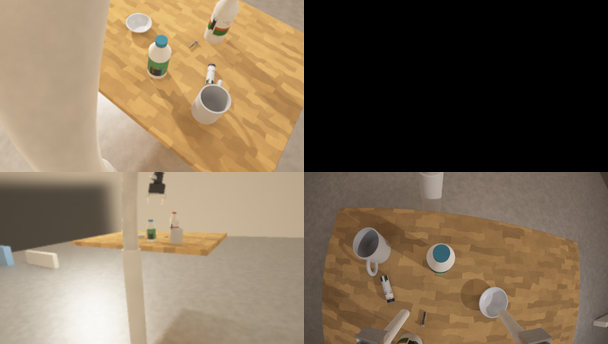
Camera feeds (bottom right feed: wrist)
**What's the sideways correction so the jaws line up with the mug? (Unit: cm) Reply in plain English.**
With respect to the gripper tips, the lateral displacement of the mug is 24.1 cm to the left.

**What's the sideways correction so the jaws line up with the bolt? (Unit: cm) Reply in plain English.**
With respect to the gripper tips, the lateral displacement of the bolt is 8.0 cm to the left.

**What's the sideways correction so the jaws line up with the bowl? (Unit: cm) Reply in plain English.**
With respect to the gripper tips, the lateral displacement of the bowl is 10.8 cm to the right.

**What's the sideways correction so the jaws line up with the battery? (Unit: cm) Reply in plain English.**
With respect to the gripper tips, the lateral displacement of the battery is 16.8 cm to the left.

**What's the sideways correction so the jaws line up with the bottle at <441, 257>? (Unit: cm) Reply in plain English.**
With respect to the gripper tips, the lateral displacement of the bottle at <441, 257> is 2.1 cm to the left.

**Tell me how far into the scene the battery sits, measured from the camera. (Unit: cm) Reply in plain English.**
The photo places the battery at a depth of 31.9 cm.

